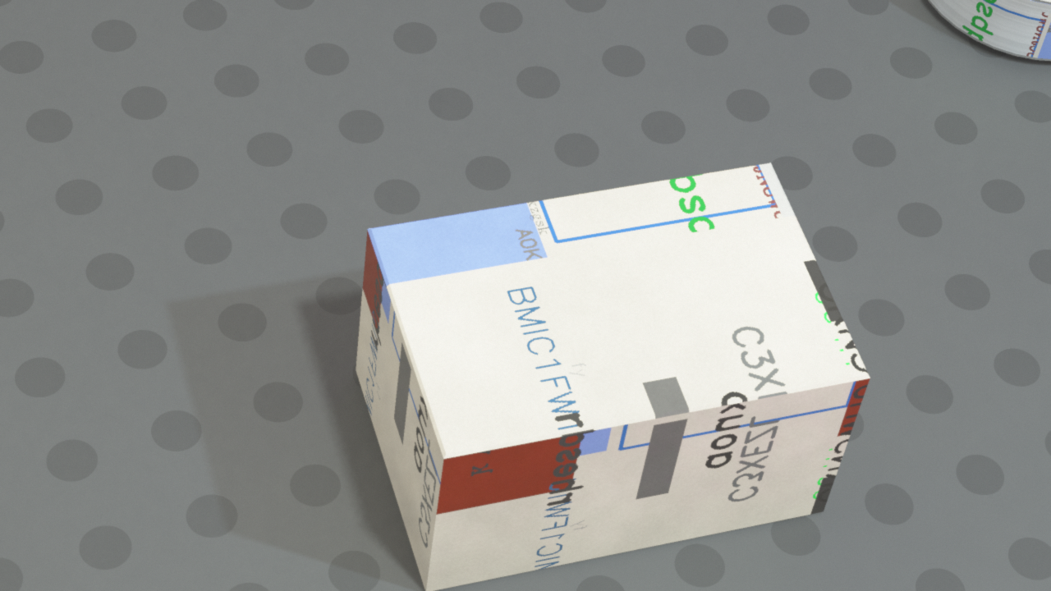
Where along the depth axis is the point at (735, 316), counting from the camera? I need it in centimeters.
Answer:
about 69.6 centimetres
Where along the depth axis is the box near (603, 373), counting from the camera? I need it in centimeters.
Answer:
about 68.0 centimetres
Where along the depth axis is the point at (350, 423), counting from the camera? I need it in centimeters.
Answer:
about 74.4 centimetres
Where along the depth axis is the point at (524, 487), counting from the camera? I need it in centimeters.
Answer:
about 68.1 centimetres
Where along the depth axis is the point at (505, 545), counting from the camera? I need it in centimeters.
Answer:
about 70.2 centimetres
